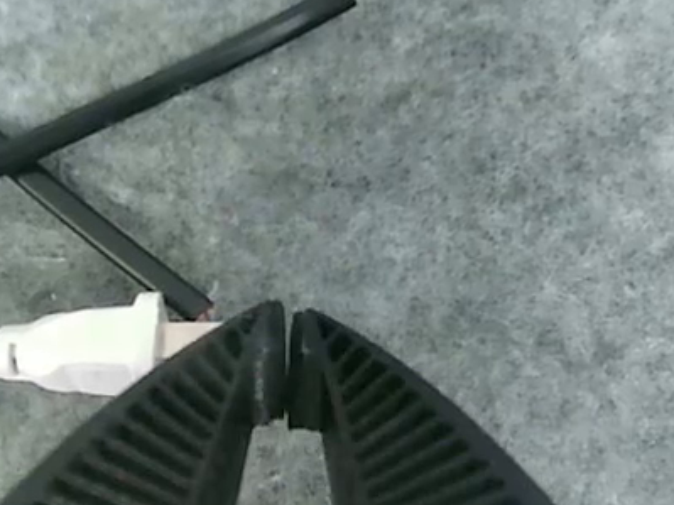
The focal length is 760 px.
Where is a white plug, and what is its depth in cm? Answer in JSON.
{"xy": [44, 350], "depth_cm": 12.3}
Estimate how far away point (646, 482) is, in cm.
14.8
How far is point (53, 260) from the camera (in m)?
0.141
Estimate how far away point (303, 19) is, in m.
0.142
